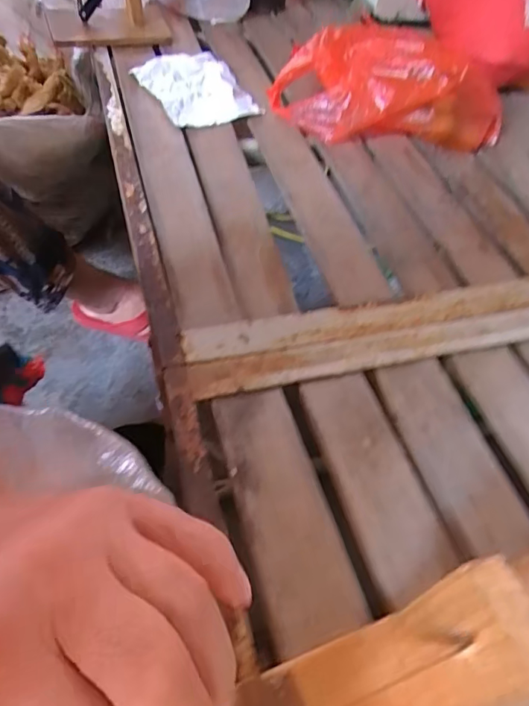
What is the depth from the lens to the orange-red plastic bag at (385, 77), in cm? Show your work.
Opposite edges: (268, 89), (500, 101)
True span across the view ≈ 29.6 cm
Apparent span = √((500 − 268)² + (101 − 89)²) = 232 px
Focal length ≈ 490 px
Distance from the camera = focal length × true span ÷ apparent span = 490 × 29.6 ÷ 232 = 62.5 cm
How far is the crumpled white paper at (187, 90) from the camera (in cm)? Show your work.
Opposite edges: (129, 73), (262, 113)
True span across the view ≈ 18.5 cm
Apparent span = √((262 − 129)² + (113 − 73)²) = 139 px
Distance from the camera = focal length × true span ÷ apparent span = 490 × 18.5 ÷ 139 = 65.2 cm
